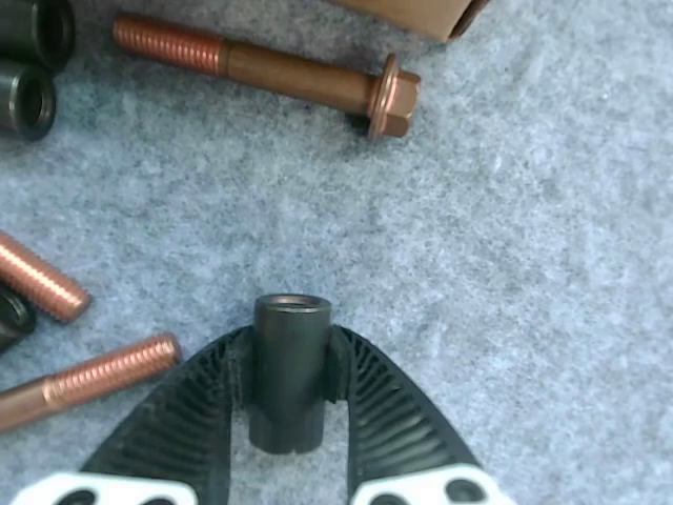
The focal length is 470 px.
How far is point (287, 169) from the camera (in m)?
0.14
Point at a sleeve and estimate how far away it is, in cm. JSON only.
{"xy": [291, 317], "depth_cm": 11.1}
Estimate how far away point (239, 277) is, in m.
0.14
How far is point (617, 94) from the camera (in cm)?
14.6
